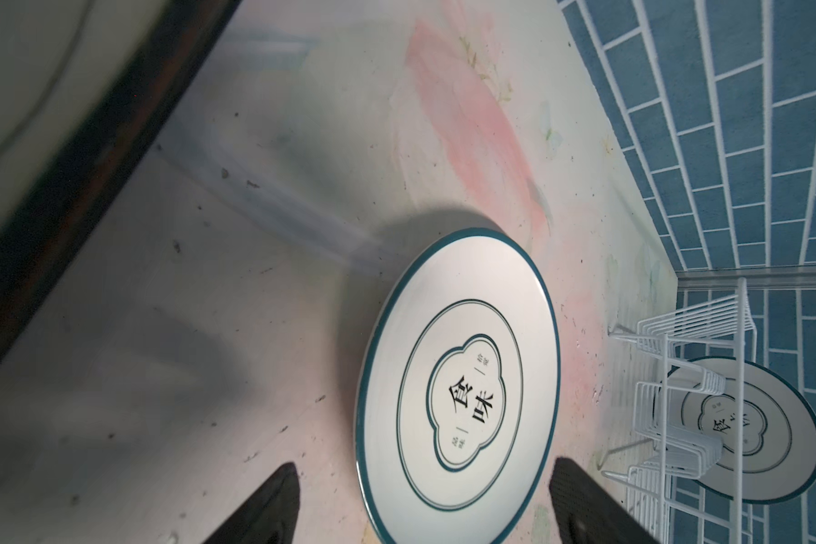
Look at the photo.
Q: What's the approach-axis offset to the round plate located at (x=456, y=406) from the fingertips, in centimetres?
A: 8.0
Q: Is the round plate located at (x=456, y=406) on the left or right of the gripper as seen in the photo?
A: right
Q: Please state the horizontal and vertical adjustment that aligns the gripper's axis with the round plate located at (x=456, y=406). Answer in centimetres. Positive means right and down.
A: [2.1, 5.5]
